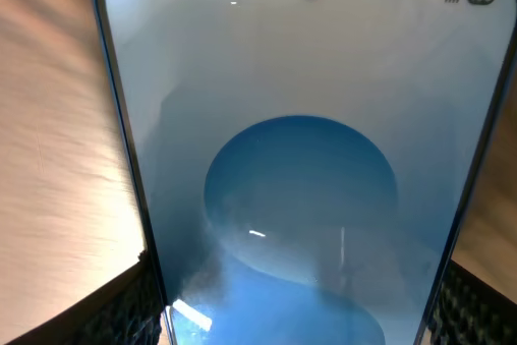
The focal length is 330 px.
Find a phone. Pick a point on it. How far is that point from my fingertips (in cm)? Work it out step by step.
Where the fingertips would meet: at (296, 279), depth ≈ 9.5 cm
Phone: at (309, 90), depth ≈ 6.3 cm
Ahead = object depth - fingertip depth = 6.3 - 9.5 = -3.2 cm
Right of the fingertips ≈ 0.3 cm
Down from the fingertips ≈ -4.7 cm
Distance = √(ahead² + right² + down²) = √((-3.2)² + 0.3² + (-4.7)²) = 5.7 cm
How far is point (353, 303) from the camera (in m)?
0.087
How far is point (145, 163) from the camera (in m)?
0.070
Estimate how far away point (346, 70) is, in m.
0.061
